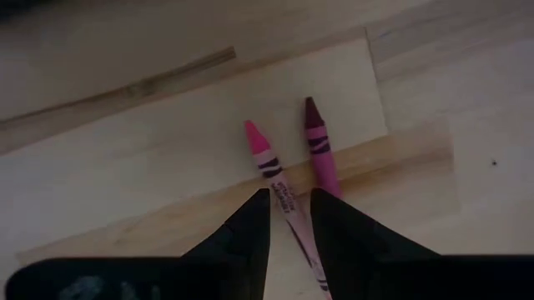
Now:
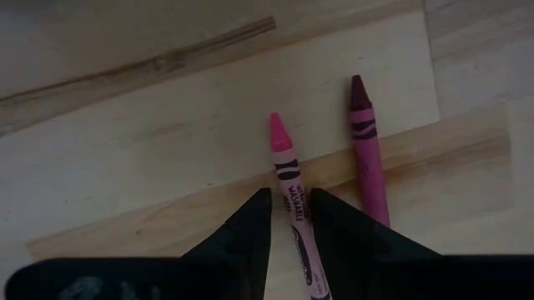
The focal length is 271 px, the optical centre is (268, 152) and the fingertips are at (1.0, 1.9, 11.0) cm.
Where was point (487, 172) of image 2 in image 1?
[434, 180]
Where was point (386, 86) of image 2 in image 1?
[336, 106]
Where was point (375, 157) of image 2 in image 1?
[331, 169]
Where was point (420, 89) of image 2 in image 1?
[366, 108]
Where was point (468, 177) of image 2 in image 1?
[417, 184]
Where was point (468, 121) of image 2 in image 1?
[412, 134]
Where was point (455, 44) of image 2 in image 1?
[396, 68]
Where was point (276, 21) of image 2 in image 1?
[235, 51]
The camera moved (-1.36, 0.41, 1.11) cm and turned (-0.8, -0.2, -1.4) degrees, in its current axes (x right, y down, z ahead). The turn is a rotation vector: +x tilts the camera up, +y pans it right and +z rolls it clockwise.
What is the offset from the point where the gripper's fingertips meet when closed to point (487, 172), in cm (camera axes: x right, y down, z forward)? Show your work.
In image 1: (434, 180)
Lens distortion: small
Corrected for the turn = (434, 180) rotated by (0.8, 0.2, 1.4) degrees = (434, 180)
Parallax in x = 434 - 487 = -53 px
Pixels from centre = 434 - 268 = 166 px
Depth = (focal length * move right - pixels from centre * move ahead) / parallax = (271 * (-1.36) - 166 * 1.11) / (-53) = (-368.56 - 184.26) / (-53) = -552.82 / (-53) = 10.4 cm
Right of the camera = (x - centre x) * depth / focal length = (487 - 268) * 10.4 / 271 = 8.4 cm
Down from the camera = (y - centre y) * depth / focal length = (172 - 152) * 10.4 / 271 = 0.8 cm
Offset = (right, down, depth) - fingertips = (8.4, 0.8, 10.4) - (1.0, 1.9, 11.0) = (7.4, -1.1, -0.6) cm
If I closed now, would that point be between the fingertips? no
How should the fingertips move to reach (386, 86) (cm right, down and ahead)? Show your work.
In image 1: (336, 106)
Lens distortion: small
Corrected for the turn = (336, 106) rotated by (0.8, 0.2, 1.4) degrees = (338, 104)
Parallax in x = 338 - 386 = -48 px
Pixels from centre = 338 - 268 = 70 px
Depth = (focal length * move right - pixels from centre * move ahead) / parallax = (271 * (-1.36) - 70 * 1.11) / (-48) = (-368.56 - 77.7) / (-48) = -446.26 / (-48) = 9.3 cm
Right of the camera = (x - centre x) * depth / focal length = (386 - 268) * 9.3 / 271 = 4.0 cm
Down from the camera = (y - centre y) * depth / focal length = (86 - 152) * 9.3 / 271 = -2.3 cm
Offset = (right, down, depth) - fingertips = (4.0, -2.3, 9.3) - (1.0, 1.9, 11.0) = (3.0, -4.2, -1.7) cm
If I closed now, would that point be between the fingertips? no
